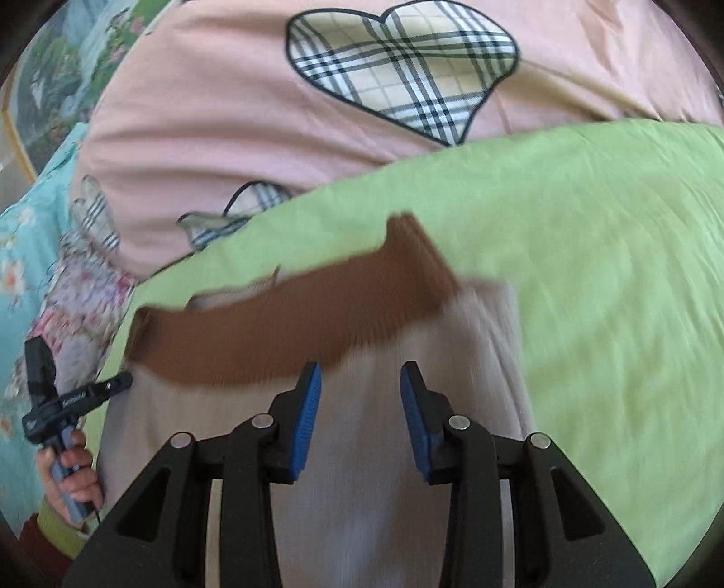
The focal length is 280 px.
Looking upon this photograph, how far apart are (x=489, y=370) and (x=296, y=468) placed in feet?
0.309

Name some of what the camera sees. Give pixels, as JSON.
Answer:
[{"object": "brown band", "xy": [281, 326]}]

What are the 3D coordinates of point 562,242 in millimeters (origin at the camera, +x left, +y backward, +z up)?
(-137, -149, 37)

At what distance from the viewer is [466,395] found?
11.7cm

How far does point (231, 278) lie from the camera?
295 mm

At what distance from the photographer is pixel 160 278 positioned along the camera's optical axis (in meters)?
0.401

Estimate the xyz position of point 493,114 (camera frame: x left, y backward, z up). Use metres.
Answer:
(-0.130, -0.205, 0.179)

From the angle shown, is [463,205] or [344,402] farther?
[463,205]

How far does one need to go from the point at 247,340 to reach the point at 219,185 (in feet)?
0.685

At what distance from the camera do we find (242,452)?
0.062m

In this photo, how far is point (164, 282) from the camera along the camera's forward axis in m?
0.387

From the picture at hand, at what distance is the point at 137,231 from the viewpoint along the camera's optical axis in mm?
352

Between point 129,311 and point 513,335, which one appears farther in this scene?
point 129,311

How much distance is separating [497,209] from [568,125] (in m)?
0.145

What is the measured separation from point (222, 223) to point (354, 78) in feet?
0.845

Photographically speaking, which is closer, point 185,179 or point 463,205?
point 463,205

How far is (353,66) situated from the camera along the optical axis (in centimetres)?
18.8

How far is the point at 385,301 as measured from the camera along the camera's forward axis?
6.78 inches
